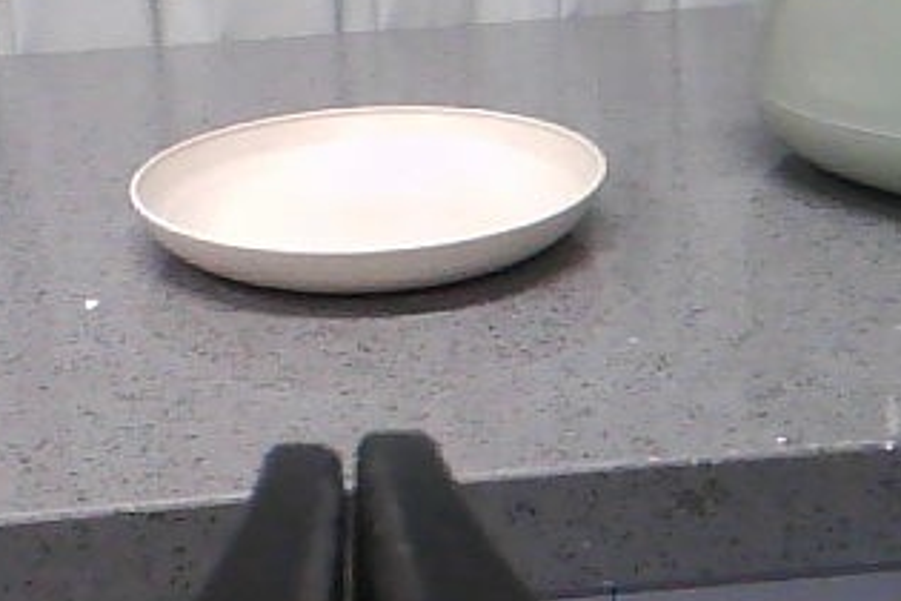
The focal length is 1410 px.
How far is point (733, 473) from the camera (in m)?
0.41
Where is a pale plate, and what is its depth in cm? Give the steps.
Position in the image: (390, 196)
Opposite edges: (133, 198), (590, 198)
Span in pixels = 590 - 133 = 457 px
Real span ~ 18.8 cm
Distance = focal length * real span / span in pixels = 1410 * 18.8 / 457 = 58.0 cm
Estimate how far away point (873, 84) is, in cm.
55.5
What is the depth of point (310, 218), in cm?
60.3
